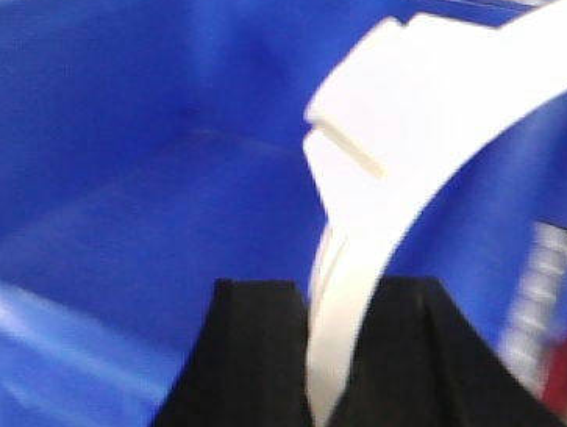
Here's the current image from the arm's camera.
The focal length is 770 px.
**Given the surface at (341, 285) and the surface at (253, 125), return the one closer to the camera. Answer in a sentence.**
Comparing how far the surface at (341, 285) and the surface at (253, 125) are from the camera, the nearer is the surface at (341, 285).

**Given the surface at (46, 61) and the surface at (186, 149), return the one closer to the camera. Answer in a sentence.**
Comparing how far the surface at (46, 61) and the surface at (186, 149) are from the camera, the nearer is the surface at (46, 61).

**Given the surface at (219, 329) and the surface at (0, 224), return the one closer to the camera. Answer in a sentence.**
Comparing how far the surface at (219, 329) and the surface at (0, 224) are from the camera, the nearer is the surface at (219, 329).

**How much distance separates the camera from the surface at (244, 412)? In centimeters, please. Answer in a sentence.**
From the viewpoint of this photo, the surface at (244, 412) is 9 cm away.

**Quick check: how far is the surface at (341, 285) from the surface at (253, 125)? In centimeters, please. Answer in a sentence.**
The vector from the surface at (341, 285) to the surface at (253, 125) has a length of 56 cm.

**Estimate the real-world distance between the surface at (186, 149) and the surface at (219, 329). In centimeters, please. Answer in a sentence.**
The direct distance between the surface at (186, 149) and the surface at (219, 329) works out to 55 cm.

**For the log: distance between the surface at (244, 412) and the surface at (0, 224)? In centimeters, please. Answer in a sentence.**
Going straight from the surface at (244, 412) to the surface at (0, 224) covers 46 cm.

